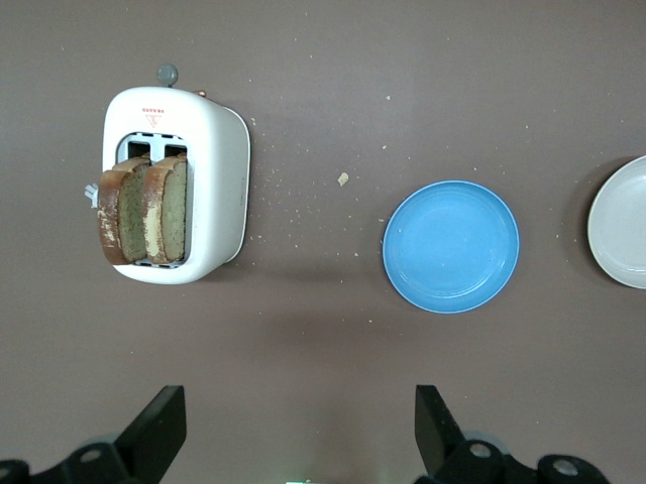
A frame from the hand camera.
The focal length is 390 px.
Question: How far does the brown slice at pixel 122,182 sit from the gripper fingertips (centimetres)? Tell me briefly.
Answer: About 30.9 cm straight-line.

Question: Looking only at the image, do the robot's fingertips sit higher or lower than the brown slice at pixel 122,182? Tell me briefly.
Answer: The robot's fingertips are lower in the image.

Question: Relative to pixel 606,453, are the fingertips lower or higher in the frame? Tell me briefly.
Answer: In the frame, the fingertips appear higher than pixel 606,453.

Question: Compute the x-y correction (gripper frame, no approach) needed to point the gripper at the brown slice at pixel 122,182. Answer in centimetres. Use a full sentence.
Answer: It's 18.8 cm to the left and 10.6 cm up in the gripper's frame.

